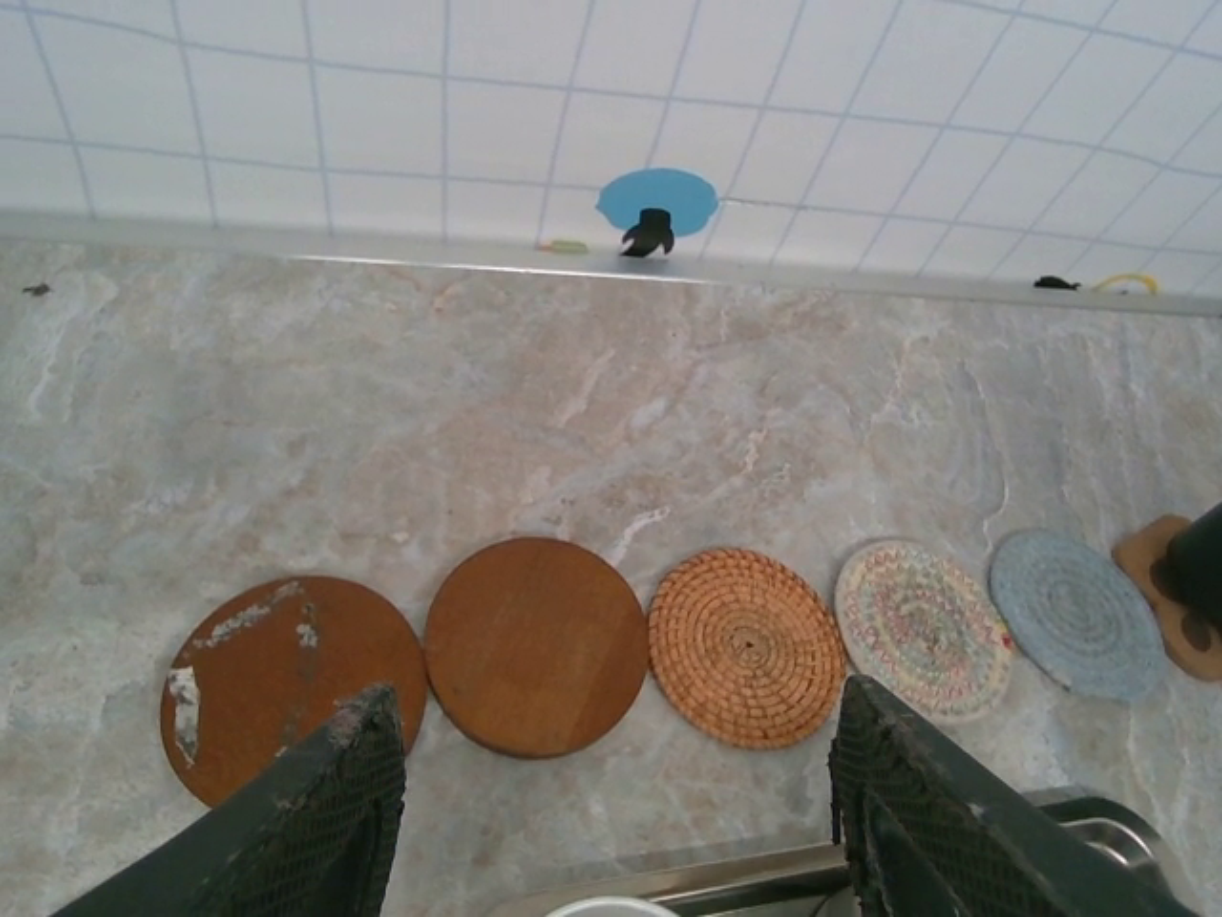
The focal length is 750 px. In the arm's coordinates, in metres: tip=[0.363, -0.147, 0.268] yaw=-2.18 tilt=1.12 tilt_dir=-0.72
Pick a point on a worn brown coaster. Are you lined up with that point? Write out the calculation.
Worn brown coaster: pixel (298, 644)
Where the gripper would land if lowered straight down: (477, 915)
Offset right in the image ≈ -0.091 m
Offset up in the image ≈ 0.102 m
Image right, in the arm's axes = (cos(yaw), sin(yaw)) = (cos(-2.18), sin(-2.18)) = (-0.572, -0.820)
Image up, in the arm's axes = (-sin(yaw), cos(yaw)) = (0.820, -0.572)
Move = offset right × image right + offset up × image up = -0.091 × (-0.572, -0.820) + 0.102 × (0.820, -0.572) = (0.136, 0.016) m
Goal = tip + move = (0.363, -0.147) + (0.136, 0.016) = (0.499, -0.131) m
Distance to move = √(0.136² + 0.016²) = 0.137 m
Lined up (within 0.02 m)? 0.137 ≥ 0.02, so no
